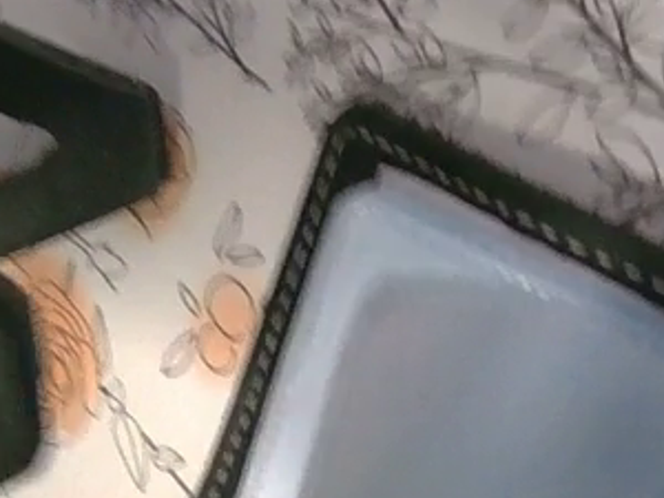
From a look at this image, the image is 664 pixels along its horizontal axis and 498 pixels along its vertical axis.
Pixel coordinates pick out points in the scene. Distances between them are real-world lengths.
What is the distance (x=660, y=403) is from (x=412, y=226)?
3.4 cm

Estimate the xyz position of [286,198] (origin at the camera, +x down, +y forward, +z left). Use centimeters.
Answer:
(-0.6, 12.3, 0.6)

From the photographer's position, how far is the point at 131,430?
142 millimetres

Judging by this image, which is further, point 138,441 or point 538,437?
point 138,441

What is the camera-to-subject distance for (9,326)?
6.7cm

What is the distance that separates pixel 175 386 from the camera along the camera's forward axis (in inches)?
5.35

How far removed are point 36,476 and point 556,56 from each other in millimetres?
108

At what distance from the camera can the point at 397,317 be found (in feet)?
0.36

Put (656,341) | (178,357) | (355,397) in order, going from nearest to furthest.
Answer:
(656,341), (355,397), (178,357)

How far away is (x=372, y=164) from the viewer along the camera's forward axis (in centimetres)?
11.4

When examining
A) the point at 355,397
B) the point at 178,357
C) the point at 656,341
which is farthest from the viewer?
the point at 178,357

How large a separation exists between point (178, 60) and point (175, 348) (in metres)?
0.04

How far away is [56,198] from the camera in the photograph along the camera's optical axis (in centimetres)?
13.1

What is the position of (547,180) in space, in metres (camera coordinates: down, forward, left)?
(-0.007, 0.102, -0.023)

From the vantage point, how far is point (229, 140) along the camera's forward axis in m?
0.13

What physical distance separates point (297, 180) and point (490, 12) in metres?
0.03

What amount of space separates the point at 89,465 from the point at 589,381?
85 millimetres

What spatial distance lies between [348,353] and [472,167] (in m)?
0.03

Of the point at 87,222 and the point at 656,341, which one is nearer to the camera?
the point at 656,341

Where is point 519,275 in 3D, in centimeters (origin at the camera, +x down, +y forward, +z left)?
(0.3, 10.1, -2.0)

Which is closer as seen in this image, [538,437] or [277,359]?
[538,437]

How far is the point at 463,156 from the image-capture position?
0.353 ft

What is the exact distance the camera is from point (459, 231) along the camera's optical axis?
0.11 m
